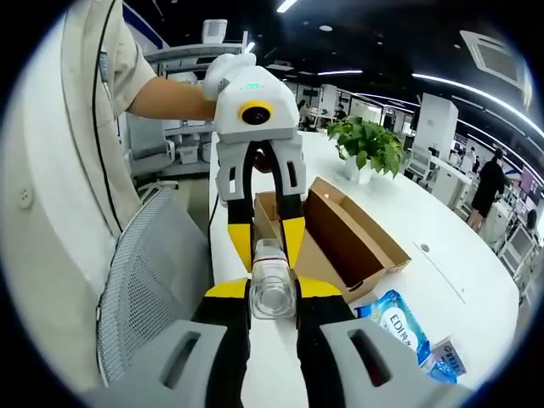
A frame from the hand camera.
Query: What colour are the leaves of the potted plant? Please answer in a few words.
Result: They are green.
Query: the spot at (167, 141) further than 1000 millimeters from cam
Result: yes
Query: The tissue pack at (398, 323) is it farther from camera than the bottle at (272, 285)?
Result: yes
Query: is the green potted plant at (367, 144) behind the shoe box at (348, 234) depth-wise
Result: yes
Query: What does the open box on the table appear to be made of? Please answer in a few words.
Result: It appears to be cardboard.
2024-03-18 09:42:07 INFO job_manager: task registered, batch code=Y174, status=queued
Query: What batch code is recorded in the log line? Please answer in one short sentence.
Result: The recorded batch code is Y174.
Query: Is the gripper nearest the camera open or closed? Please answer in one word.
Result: Open
